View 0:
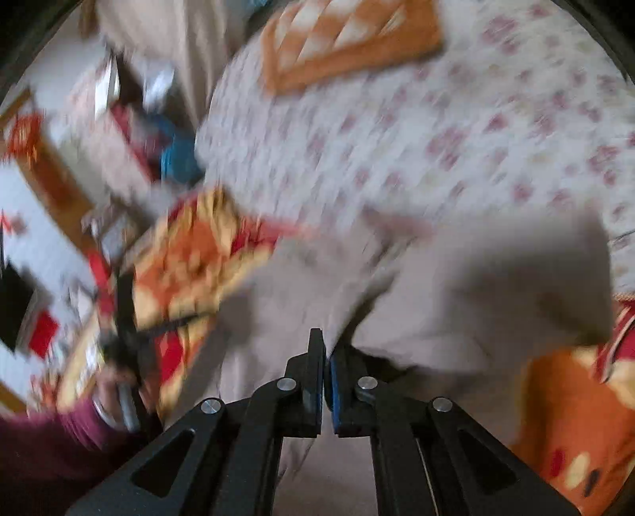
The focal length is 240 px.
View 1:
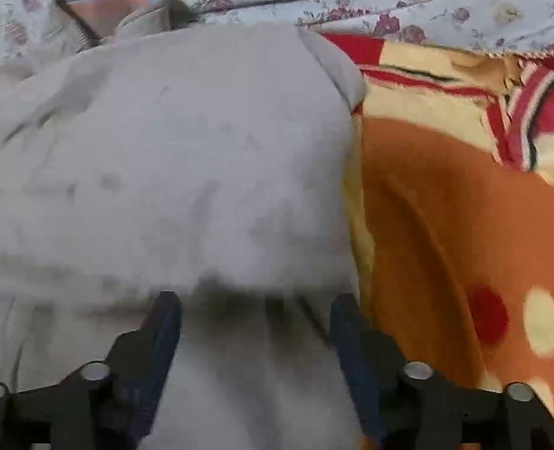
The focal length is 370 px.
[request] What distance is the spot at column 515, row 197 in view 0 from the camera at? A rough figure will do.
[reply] ~23 cm
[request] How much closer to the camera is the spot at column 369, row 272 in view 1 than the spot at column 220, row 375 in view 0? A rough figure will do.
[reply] 11 cm
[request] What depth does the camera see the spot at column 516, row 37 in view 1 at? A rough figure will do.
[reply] ~25 cm
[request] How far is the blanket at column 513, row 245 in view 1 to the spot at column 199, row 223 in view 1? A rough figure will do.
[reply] ~18 cm
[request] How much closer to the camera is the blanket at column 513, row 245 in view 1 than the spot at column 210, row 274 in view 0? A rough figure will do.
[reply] 34 cm
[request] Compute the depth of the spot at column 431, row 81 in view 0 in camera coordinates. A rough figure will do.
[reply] ~26 cm
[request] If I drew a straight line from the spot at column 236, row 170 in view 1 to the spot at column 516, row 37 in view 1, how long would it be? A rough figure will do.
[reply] ~29 cm
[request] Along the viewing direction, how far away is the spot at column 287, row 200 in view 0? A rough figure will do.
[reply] ~55 cm
